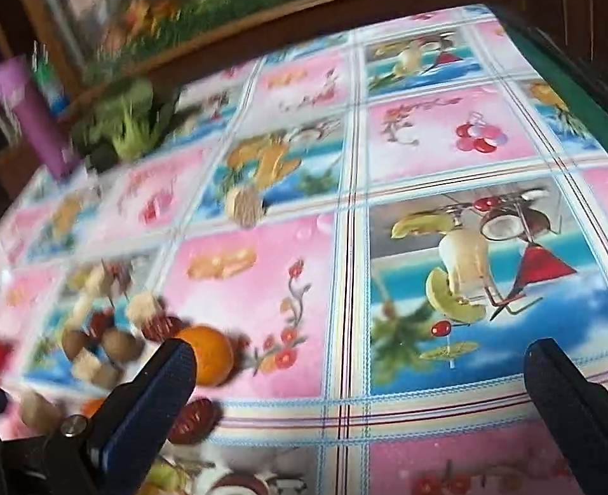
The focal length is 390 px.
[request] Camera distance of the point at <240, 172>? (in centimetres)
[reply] 33.6 cm
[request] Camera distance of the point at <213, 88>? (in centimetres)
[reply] 51.8 cm
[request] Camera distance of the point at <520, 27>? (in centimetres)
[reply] 36.6 cm
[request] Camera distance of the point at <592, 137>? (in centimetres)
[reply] 21.7 cm
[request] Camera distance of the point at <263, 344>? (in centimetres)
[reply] 20.1 cm
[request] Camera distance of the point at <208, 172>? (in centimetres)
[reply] 35.8 cm
